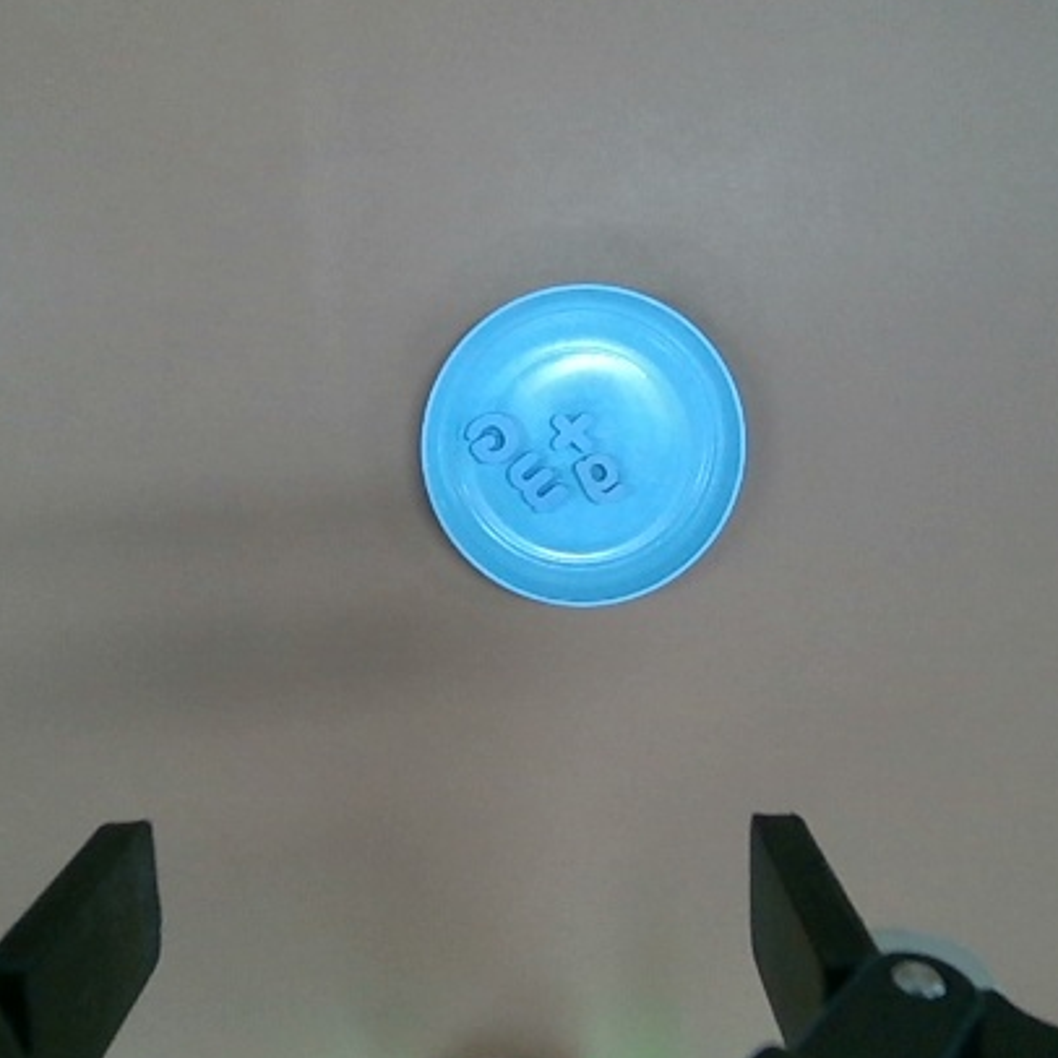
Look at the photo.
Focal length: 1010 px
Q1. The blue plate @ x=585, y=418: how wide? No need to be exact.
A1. 20 cm

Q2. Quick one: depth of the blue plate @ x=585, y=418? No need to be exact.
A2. 63 cm

